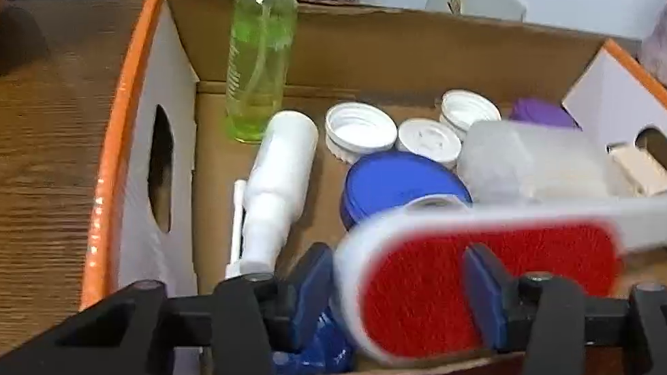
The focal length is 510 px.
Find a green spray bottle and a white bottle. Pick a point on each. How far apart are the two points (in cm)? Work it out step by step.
Green spray bottle: pixel (260, 56), depth ≈ 24.7 cm
White bottle: pixel (279, 179), depth ≈ 22.3 cm
Offset in the image plane ≈ 6.1 cm
Depth offset = 24.7 - 22.3 = 2.4 cm
Distance = sqrt(offset in the image plane^2 + depth offset^2) = sqrt(6.1^2 + 2.4^2) = 6.6 cm
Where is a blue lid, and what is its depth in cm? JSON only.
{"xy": [403, 185], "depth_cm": 26.1}
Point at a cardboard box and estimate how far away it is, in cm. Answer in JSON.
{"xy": [120, 116], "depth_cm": 16.2}
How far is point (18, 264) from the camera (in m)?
0.170
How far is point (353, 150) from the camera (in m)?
0.278
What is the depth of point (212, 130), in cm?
27.5
